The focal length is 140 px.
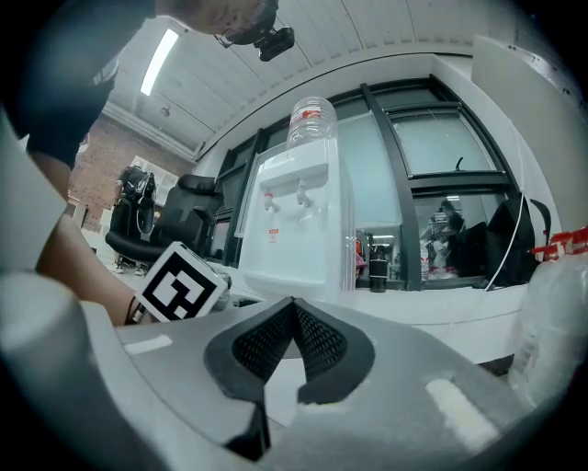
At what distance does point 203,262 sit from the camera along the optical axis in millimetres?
112

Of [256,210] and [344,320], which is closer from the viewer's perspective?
[344,320]

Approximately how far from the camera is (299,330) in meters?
0.088

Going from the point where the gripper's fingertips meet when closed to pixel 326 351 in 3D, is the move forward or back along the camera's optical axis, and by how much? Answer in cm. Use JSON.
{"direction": "back", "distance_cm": 4.4}

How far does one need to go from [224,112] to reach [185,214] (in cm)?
219.4

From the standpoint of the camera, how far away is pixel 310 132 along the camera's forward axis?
0.471m

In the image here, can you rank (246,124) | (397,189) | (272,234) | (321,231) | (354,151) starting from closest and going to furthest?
(321,231), (272,234), (397,189), (354,151), (246,124)

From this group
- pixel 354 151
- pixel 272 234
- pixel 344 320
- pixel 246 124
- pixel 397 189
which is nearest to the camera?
pixel 344 320

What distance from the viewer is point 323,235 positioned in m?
0.307

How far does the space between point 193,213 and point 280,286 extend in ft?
3.506

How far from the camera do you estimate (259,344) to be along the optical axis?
6.4 cm

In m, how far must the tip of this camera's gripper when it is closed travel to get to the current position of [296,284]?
0.165

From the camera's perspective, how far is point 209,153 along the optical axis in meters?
2.326

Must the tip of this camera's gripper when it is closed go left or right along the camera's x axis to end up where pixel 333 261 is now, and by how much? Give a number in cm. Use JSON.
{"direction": "right", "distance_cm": 8.1}

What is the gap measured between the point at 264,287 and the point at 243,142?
2791 millimetres

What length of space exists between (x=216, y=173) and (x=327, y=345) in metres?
2.847

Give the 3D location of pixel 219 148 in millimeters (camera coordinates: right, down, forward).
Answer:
(-1467, -1605, 2274)

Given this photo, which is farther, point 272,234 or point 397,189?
point 397,189

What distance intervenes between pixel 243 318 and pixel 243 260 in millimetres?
344

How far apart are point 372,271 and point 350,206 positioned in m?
0.447

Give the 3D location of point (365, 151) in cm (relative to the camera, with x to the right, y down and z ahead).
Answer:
(59.2, -67.1, 100.2)

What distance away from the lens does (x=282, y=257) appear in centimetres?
35.0

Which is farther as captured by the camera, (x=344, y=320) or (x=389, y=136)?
(x=389, y=136)

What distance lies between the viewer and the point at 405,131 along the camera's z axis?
0.829 m

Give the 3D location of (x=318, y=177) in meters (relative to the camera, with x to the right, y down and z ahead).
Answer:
(0.063, -0.145, 0.355)

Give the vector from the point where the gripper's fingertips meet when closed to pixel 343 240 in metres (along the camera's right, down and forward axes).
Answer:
(0.106, -0.034, 0.167)

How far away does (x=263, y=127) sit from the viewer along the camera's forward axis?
1.937 m
